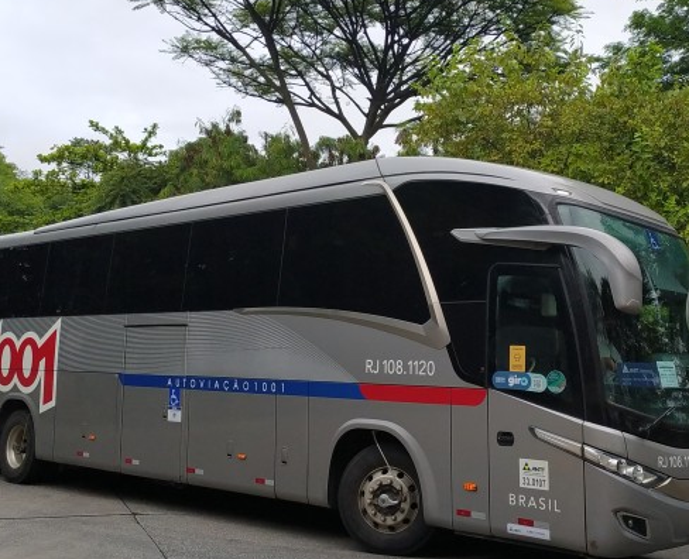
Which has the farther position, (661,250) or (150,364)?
(150,364)

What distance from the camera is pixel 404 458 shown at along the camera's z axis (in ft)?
28.7

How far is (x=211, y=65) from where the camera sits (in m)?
29.7

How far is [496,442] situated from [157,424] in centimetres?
488

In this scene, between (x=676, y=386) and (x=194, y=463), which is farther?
(x=194, y=463)

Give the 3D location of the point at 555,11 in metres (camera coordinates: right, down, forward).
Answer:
(5.63, -7.13, 26.59)

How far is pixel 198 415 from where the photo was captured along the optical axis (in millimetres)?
10868

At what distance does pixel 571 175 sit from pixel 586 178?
244mm

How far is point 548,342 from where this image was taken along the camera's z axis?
7.71 meters

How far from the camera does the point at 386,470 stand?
8.88 meters

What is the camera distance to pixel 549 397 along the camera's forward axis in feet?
25.0

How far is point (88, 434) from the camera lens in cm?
1257

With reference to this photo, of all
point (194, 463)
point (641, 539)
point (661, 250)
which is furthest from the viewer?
point (194, 463)

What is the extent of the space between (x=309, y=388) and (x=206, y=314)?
189cm

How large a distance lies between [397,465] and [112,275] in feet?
17.4

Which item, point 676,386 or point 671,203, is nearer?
point 676,386

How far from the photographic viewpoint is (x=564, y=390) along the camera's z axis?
753cm

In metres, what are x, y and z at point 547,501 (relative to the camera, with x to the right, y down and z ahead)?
(1.55, 1.70, 7.56)

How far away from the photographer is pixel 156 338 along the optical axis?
38.0 ft

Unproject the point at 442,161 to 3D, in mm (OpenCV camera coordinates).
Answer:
(881, -1057, 8932)

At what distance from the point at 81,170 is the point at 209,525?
31951 mm

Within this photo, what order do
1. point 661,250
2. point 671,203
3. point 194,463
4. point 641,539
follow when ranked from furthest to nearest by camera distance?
point 671,203 > point 194,463 > point 661,250 > point 641,539

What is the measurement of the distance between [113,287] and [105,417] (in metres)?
1.61
